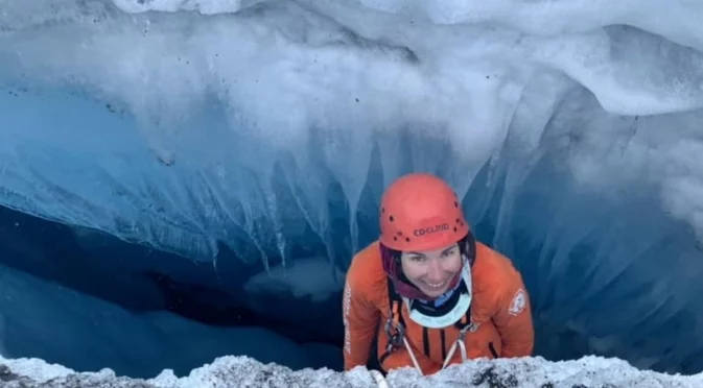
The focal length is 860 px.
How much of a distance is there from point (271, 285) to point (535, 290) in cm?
91

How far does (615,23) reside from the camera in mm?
2014

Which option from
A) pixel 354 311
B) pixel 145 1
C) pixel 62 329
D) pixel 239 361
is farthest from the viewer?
pixel 62 329

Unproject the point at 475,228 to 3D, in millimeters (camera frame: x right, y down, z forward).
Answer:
(392, 110, 2709)

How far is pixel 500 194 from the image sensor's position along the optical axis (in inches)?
101

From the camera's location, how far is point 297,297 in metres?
3.09

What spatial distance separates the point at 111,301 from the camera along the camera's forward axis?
306cm

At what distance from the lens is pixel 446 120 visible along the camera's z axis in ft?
7.59

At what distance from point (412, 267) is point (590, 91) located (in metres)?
0.65

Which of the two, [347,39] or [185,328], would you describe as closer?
[347,39]

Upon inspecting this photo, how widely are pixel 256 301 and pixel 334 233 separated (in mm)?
525

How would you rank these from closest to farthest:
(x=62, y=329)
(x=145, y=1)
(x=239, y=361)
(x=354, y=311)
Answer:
1. (x=239, y=361)
2. (x=145, y=1)
3. (x=354, y=311)
4. (x=62, y=329)

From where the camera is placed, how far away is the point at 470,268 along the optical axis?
228 centimetres

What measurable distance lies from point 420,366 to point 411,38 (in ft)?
3.06

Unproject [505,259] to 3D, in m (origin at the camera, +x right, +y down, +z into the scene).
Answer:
(0.42, 0.18, 2.33)

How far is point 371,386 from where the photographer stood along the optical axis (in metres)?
1.61

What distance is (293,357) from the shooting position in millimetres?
3221

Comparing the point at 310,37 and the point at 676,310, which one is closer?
the point at 310,37

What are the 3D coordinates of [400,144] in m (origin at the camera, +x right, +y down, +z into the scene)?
(0.14, -0.14, 2.42)

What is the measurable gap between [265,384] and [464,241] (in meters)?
0.78

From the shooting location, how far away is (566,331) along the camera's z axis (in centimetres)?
300

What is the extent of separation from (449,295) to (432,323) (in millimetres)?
97
